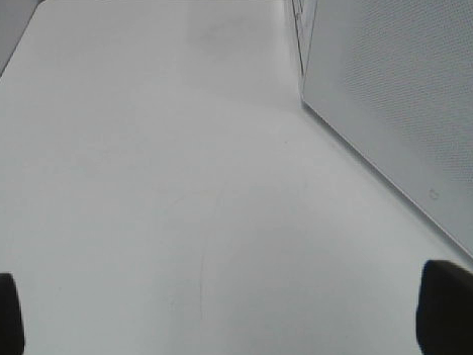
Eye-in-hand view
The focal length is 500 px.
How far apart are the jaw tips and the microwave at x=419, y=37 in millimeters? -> ~316 mm
